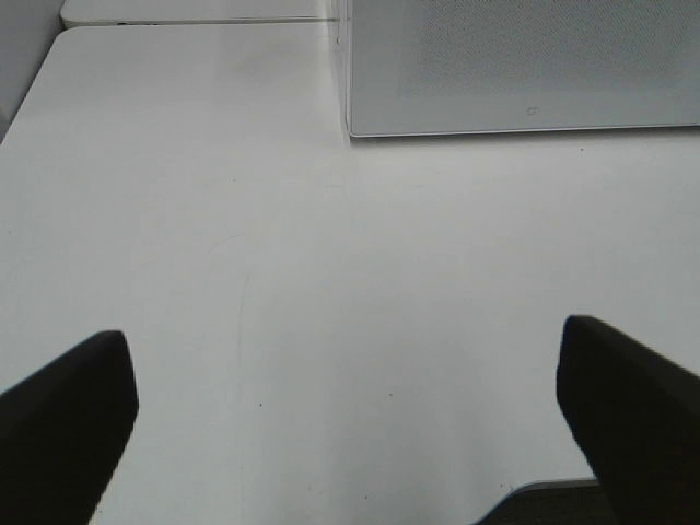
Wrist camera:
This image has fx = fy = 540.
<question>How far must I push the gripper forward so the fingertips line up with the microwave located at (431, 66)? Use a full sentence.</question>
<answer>Only counting the approach direction, the microwave is forward of the fingertip plane by 16.1 inches.</answer>
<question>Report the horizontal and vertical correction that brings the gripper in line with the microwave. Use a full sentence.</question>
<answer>Aligning the claw with the microwave in the gripper's own frame takes 3.2 inches to the right and 1.8 inches up.</answer>
